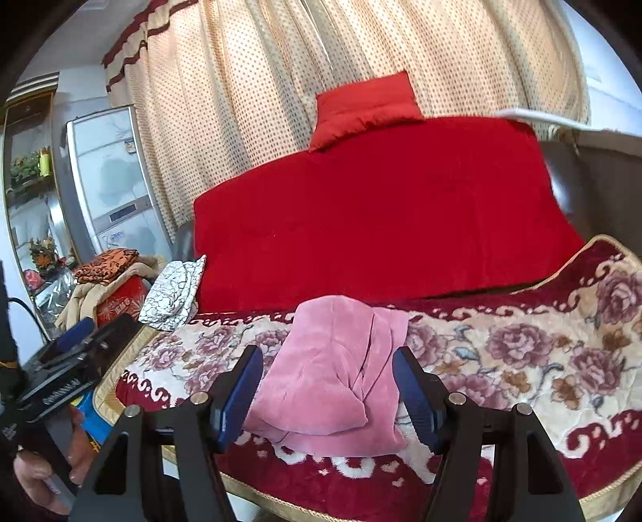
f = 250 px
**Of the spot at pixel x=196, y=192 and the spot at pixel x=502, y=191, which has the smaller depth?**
the spot at pixel x=502, y=191

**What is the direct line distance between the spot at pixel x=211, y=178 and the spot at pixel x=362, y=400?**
roughly 1248 millimetres

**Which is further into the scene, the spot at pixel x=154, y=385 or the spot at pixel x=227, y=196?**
the spot at pixel x=227, y=196

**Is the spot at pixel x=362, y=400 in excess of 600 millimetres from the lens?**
nope

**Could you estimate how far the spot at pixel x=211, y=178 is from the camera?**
roughly 1099 millimetres

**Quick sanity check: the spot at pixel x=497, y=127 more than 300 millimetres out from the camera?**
yep

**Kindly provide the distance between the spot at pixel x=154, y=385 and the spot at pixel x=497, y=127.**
roughly 1247 millimetres

